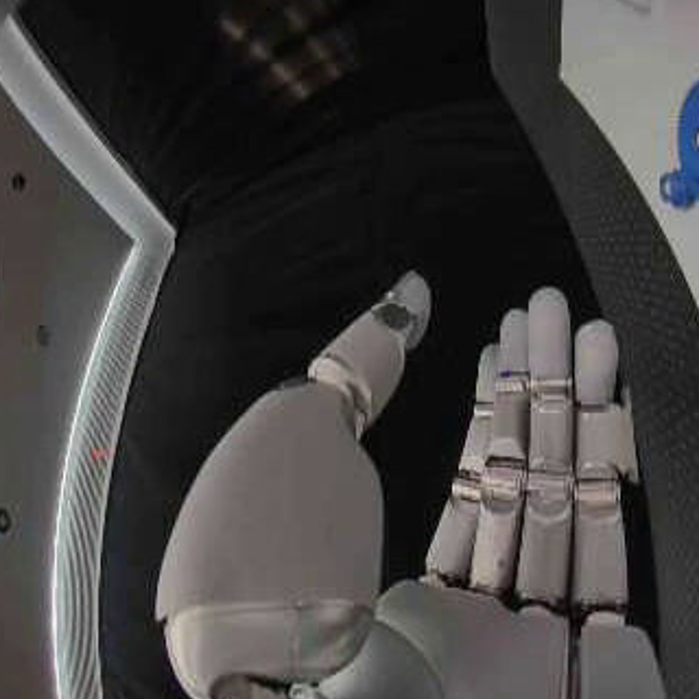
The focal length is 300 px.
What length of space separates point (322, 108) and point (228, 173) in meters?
0.635

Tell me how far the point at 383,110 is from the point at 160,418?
1489mm

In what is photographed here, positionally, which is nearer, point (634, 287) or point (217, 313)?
point (634, 287)

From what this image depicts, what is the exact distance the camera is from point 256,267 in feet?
4.033

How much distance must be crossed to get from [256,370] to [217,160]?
3.623 feet

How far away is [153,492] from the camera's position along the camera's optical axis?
1.145 metres

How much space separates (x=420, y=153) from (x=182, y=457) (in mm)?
1305

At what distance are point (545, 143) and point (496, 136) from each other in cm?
72.5

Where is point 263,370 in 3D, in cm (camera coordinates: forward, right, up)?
(100.4, -29.3, -5.0)

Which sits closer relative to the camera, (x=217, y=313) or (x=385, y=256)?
(x=385, y=256)

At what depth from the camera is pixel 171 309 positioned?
1.548 metres

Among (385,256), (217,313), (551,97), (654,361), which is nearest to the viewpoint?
(654,361)

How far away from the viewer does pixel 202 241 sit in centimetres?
161.6

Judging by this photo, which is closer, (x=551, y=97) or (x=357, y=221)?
(x=551, y=97)

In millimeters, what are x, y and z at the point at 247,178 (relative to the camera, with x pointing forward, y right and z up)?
(1538, -569, 751)

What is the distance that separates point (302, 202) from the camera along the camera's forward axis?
48.63 inches

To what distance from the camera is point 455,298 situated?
2.466 feet

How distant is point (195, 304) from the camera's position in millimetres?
1404

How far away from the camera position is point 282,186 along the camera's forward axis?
53.55 inches

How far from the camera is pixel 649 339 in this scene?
6.62 inches

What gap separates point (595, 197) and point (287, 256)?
1051mm

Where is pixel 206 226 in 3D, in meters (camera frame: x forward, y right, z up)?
(1.654, -0.848, 0.593)

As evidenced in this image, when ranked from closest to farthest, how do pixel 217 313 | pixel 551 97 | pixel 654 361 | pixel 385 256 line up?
pixel 654 361
pixel 551 97
pixel 385 256
pixel 217 313
